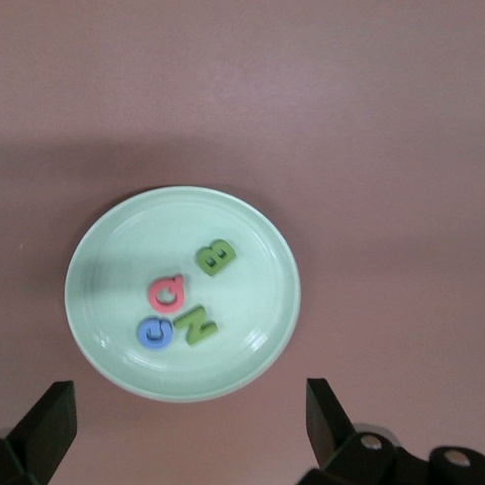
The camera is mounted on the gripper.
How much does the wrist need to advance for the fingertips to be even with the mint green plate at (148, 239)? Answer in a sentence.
The fingertips would come level with the mint green plate at (148, 239) after a forward move of 176 millimeters.

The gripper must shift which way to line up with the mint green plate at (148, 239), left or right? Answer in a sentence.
Measured against the claw, the mint green plate at (148, 239) lies left.

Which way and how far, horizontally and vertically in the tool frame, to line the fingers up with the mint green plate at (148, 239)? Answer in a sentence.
Aligning the claw with the mint green plate at (148, 239) in the gripper's frame takes 46 millimeters to the left and 43 millimeters up.

